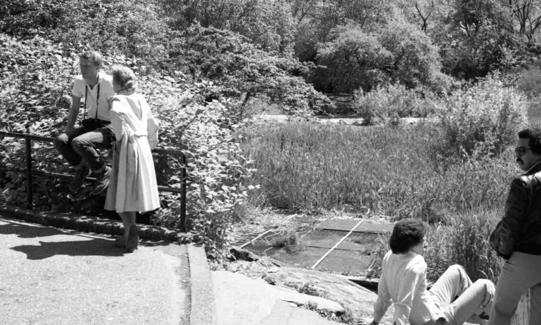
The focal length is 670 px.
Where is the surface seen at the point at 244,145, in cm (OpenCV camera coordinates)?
(-51, -34, 1328)

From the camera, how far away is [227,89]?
57.8 ft

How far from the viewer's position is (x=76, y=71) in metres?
8.42

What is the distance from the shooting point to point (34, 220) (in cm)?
723

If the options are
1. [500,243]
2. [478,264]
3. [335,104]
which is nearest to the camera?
[500,243]

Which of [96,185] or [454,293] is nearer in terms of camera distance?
[454,293]

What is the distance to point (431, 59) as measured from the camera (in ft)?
108

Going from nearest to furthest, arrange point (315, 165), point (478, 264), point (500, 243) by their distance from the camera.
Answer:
point (500, 243) < point (478, 264) < point (315, 165)

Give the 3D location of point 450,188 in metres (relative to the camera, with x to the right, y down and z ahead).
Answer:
(2.91, 0.41, 10.74)

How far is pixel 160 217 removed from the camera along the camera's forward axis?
6862 millimetres

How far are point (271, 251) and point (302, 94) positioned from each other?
12.0m

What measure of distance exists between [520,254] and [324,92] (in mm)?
30742

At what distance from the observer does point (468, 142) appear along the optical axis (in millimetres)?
14212

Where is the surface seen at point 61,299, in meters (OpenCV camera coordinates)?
(-1.52, 0.99, 4.96)

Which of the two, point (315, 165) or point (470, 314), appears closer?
point (470, 314)

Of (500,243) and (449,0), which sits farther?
(449,0)

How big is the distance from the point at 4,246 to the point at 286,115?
48.5 ft

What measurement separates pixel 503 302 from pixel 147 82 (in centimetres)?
569

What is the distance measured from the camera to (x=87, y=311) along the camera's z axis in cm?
475

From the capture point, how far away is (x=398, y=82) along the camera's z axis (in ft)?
103

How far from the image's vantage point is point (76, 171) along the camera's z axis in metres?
6.86

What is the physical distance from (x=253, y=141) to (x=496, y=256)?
295 inches

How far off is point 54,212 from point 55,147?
73 cm
